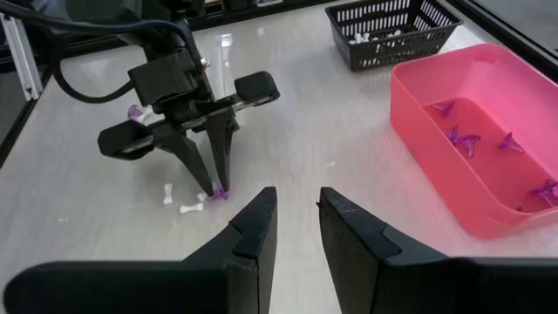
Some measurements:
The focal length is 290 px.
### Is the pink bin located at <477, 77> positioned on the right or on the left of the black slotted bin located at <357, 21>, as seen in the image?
right

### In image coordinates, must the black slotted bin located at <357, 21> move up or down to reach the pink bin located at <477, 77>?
down

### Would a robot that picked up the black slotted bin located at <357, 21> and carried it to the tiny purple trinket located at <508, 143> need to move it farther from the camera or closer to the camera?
closer

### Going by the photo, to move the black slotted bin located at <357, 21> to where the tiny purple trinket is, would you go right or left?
right

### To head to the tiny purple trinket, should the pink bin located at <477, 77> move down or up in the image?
down

